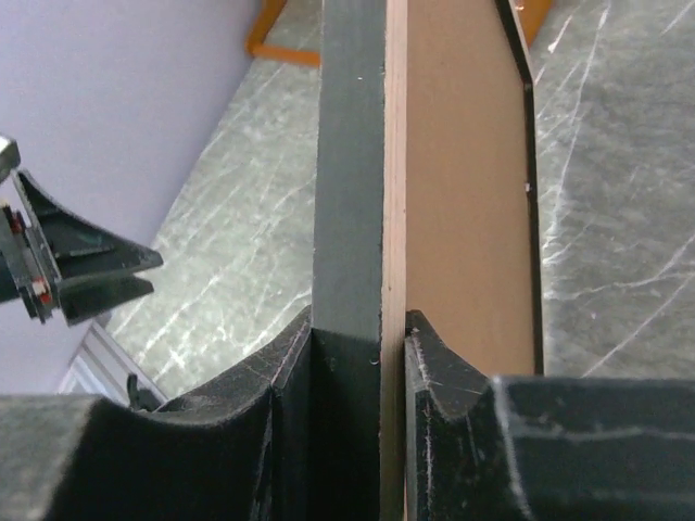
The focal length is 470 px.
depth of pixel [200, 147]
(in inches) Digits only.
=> 33
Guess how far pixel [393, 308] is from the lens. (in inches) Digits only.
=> 5
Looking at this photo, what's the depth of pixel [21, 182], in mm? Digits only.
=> 377
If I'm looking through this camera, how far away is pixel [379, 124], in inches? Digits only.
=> 5
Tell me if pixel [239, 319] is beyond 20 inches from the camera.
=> Yes.
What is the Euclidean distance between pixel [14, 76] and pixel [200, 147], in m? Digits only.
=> 0.27
